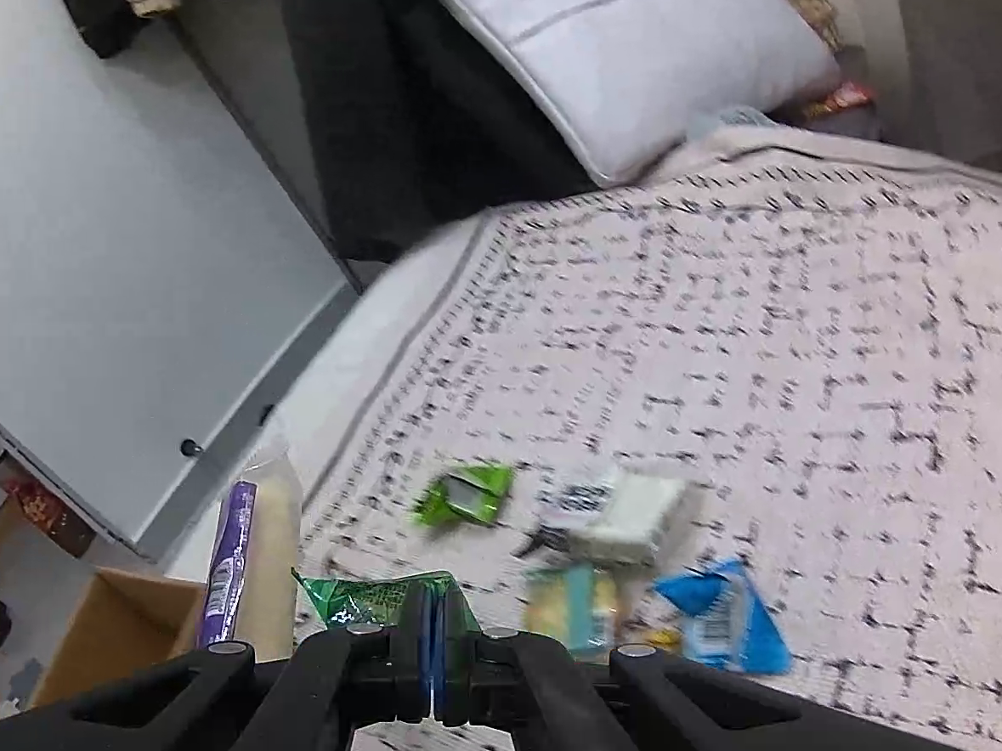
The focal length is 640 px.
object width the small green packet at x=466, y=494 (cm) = 3.3
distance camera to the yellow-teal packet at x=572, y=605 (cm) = 27.2
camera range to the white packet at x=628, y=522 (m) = 0.276
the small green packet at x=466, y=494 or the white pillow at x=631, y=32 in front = small green packet
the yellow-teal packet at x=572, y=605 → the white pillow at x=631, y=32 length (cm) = 49.9
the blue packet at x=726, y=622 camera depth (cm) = 21.8
